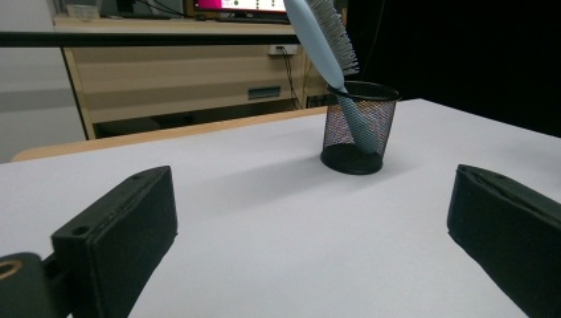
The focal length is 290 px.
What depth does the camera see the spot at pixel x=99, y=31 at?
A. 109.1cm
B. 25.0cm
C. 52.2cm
A
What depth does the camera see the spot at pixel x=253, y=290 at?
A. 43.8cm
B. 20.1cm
B
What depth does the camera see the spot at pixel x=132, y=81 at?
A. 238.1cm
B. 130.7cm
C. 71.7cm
B
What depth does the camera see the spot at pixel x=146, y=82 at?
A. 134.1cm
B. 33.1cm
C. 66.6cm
A
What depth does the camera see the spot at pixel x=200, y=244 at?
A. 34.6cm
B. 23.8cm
B
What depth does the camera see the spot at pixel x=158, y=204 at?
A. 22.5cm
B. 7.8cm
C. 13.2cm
B
